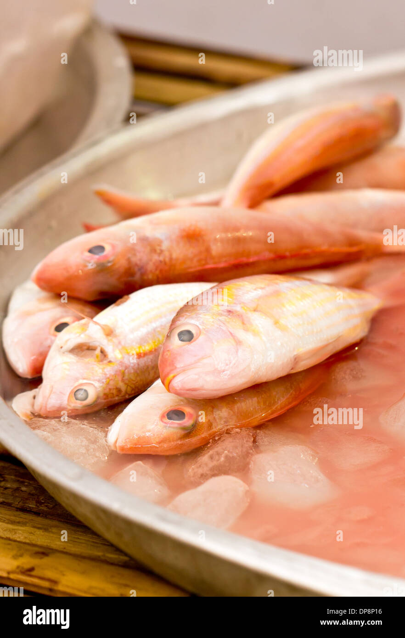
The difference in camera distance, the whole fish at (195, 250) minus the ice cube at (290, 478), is 7.8 cm.
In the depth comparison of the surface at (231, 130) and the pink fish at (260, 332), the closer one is the pink fish at (260, 332).
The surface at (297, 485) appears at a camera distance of 42.4 cm.
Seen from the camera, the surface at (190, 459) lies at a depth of 44.0 cm.
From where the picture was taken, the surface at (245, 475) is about 43.3 cm away.
